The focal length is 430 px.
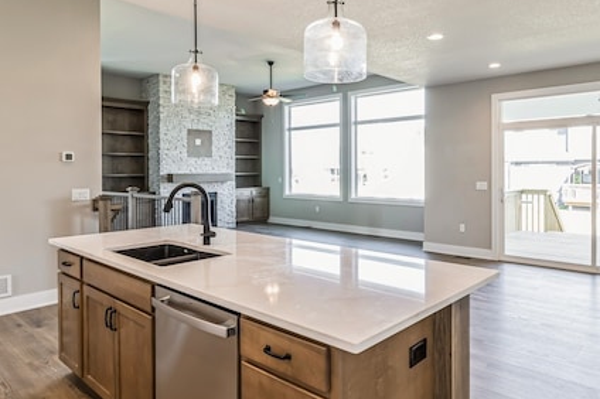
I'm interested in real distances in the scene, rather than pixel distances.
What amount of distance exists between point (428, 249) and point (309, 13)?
14.6 feet

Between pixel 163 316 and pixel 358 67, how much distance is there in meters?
1.58

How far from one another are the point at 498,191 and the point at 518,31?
2628 millimetres

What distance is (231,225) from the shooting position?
9.57 m

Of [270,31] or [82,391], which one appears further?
[270,31]

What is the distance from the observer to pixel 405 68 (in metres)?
5.52

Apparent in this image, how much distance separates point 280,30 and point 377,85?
4303mm

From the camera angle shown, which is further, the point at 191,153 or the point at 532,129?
the point at 191,153

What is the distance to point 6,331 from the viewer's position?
12.0 feet

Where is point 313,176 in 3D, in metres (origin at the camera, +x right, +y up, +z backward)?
(0.33, 0.54, -9.59)

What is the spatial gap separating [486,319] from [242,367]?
9.56 feet

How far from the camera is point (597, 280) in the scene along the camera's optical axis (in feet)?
15.9

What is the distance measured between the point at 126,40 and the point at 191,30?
1.20 m

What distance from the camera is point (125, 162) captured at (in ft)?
28.8

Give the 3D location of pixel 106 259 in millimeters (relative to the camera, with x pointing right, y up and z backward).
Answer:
(-955, -294, -2219)

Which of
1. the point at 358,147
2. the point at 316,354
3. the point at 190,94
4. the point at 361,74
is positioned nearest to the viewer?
the point at 316,354

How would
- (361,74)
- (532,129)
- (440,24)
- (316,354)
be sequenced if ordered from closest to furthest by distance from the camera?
(316,354)
(361,74)
(440,24)
(532,129)

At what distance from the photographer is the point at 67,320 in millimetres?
2750

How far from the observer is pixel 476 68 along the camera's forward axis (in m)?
5.44

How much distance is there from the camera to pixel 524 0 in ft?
10.5

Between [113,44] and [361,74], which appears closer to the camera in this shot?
[361,74]

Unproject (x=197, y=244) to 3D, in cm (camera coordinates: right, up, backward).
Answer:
(-59, -25, -254)

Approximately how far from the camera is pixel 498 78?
5833 mm
